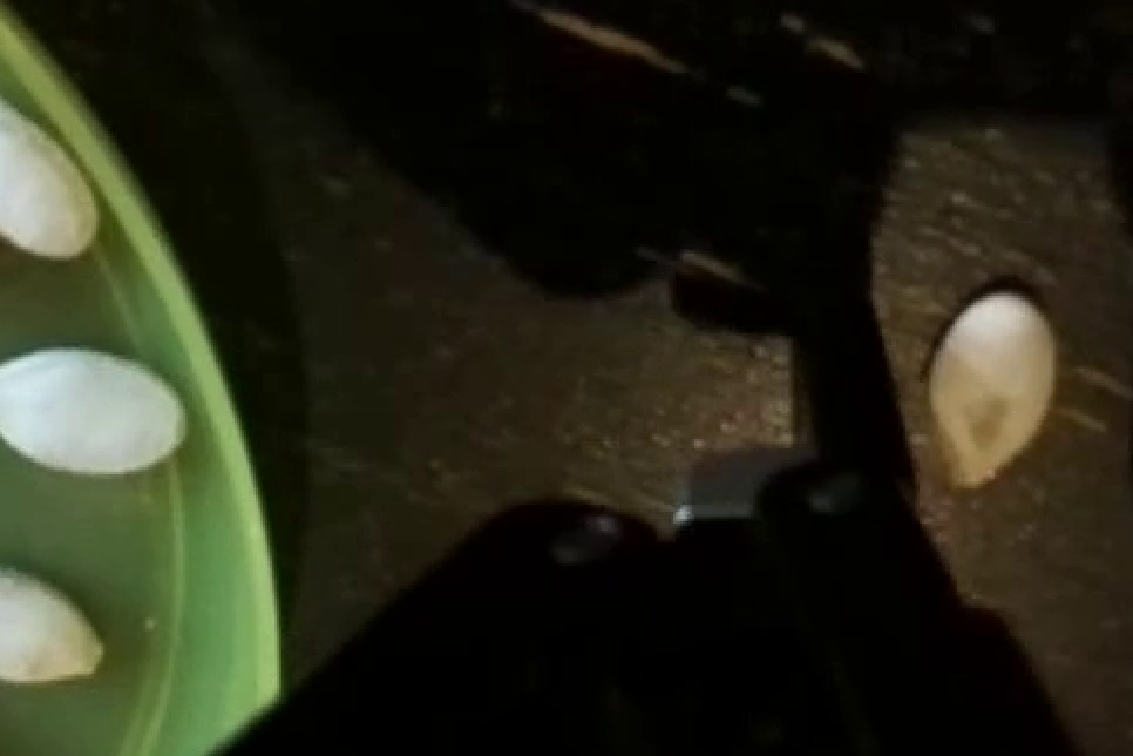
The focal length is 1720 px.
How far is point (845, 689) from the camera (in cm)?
9.7
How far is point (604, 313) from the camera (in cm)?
17.2
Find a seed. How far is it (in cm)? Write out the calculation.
Position in the image: (73, 407)
Opposite edges: (78, 348), (78, 473)
Apparent size = 473 - 348 = 125 px
Real size ≈ 1.3 cm
Distance = focal length × real size / apparent size = 1720 × 1.3 / 125 = 17.9 cm
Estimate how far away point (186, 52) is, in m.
0.164
